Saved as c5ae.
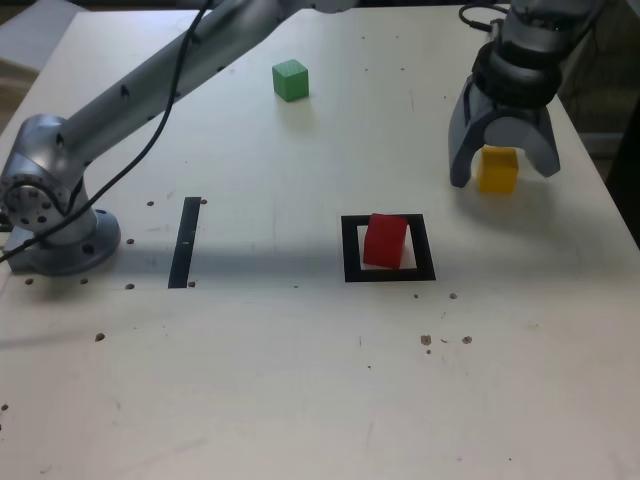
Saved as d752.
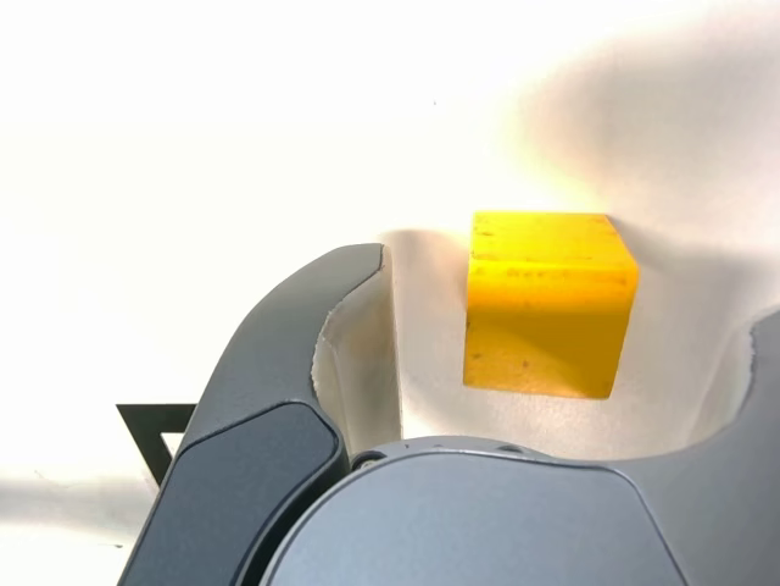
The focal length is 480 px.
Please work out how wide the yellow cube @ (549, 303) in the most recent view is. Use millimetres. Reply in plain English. It's about 40 millimeters across.
